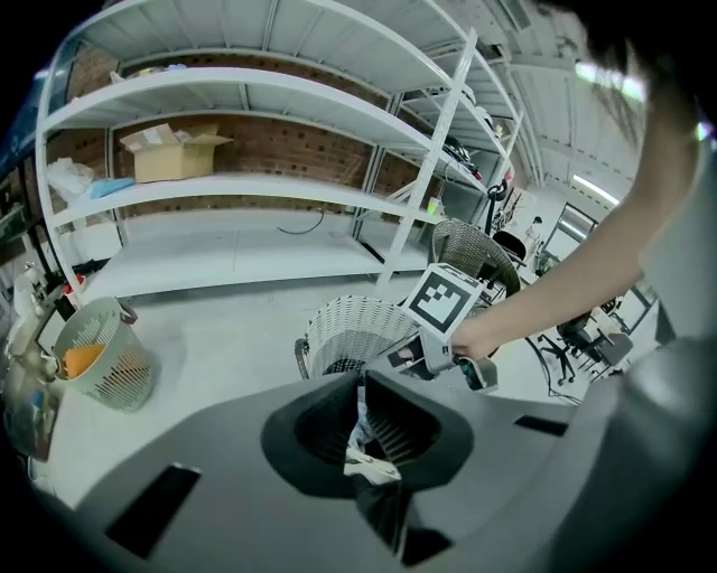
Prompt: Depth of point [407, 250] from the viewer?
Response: The distance from the camera to point [407, 250] is 1.672 m.

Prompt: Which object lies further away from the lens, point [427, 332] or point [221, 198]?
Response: Measured from the camera, the farther of point [427, 332] and point [221, 198] is point [221, 198].

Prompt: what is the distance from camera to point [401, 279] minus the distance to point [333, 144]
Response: The extra depth of point [401, 279] over point [333, 144] is 0.494 m.

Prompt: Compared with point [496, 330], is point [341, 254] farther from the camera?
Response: yep

